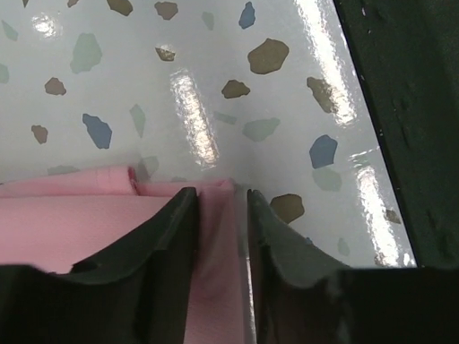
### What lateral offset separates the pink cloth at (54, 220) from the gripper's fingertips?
left 3.0 in

